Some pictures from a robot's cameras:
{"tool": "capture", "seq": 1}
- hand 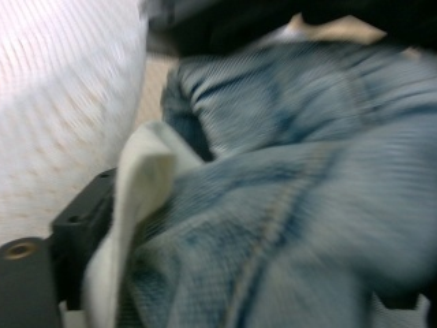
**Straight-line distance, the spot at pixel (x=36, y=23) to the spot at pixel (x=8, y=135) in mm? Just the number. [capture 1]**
115

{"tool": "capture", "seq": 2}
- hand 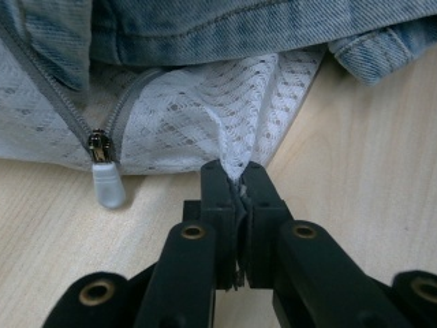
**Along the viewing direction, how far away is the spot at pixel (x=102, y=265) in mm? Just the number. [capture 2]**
104

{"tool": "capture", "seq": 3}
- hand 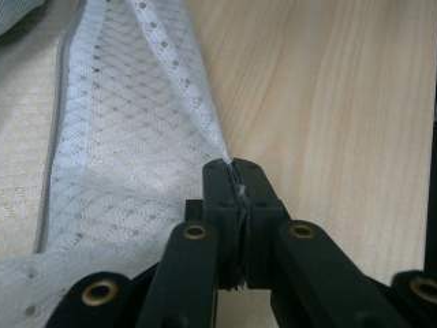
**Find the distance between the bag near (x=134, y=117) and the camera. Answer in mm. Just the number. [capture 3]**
106

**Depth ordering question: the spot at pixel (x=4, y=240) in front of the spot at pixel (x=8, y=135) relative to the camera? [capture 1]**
Yes.

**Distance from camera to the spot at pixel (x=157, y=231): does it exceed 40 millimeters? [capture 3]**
Yes.

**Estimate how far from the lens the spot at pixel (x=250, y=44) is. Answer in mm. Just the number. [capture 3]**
142

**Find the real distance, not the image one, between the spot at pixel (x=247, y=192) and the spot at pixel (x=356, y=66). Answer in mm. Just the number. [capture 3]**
99

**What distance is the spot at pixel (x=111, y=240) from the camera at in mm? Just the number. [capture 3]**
90

